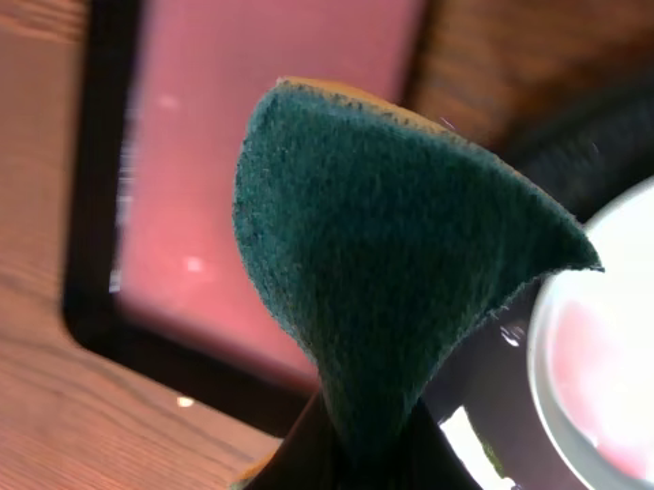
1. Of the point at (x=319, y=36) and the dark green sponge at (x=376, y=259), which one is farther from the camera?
the point at (x=319, y=36)
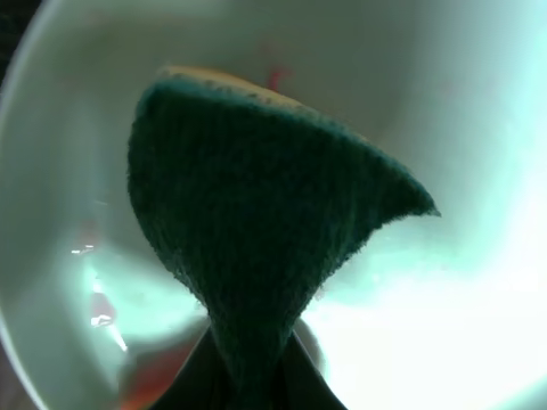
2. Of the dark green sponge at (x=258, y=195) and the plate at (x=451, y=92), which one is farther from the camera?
the plate
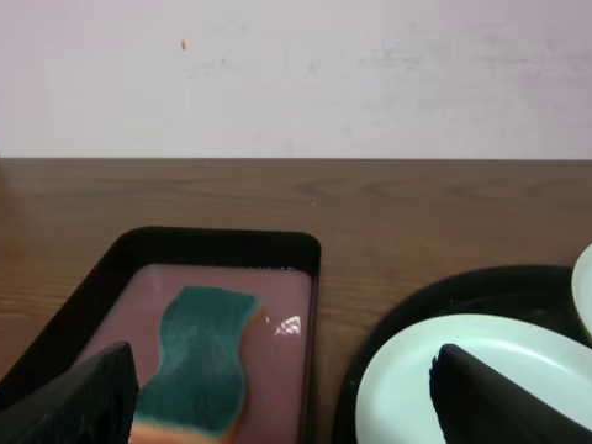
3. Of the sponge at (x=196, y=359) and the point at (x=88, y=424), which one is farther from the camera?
the sponge at (x=196, y=359)
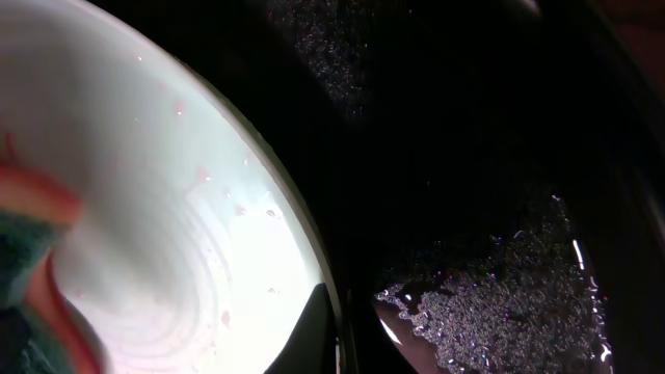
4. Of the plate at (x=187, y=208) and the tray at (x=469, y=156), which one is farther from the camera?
the plate
